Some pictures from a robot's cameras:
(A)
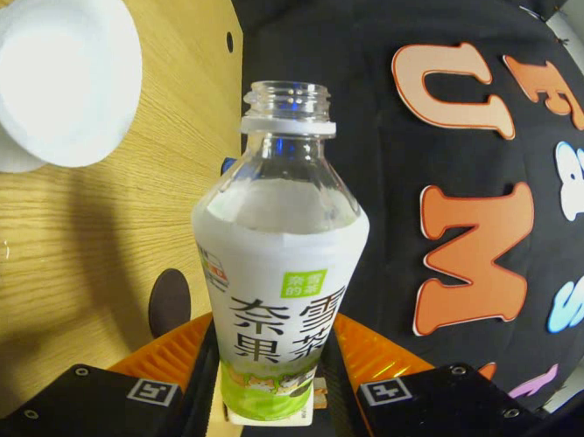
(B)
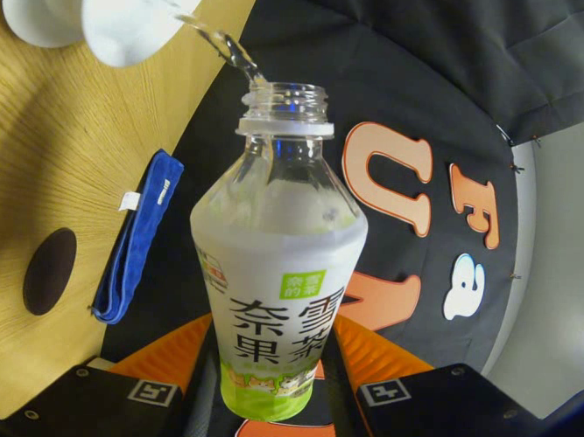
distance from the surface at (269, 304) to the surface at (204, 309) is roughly forty-five centimetres
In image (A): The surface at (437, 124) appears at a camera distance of fifty centimetres.
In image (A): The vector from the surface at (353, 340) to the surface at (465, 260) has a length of fifty centimetres.
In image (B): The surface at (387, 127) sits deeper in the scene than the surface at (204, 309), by seventeen centimetres.
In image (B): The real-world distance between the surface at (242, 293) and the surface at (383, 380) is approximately six centimetres.
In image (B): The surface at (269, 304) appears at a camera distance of seven centimetres.
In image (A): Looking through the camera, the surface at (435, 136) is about fifty centimetres away.
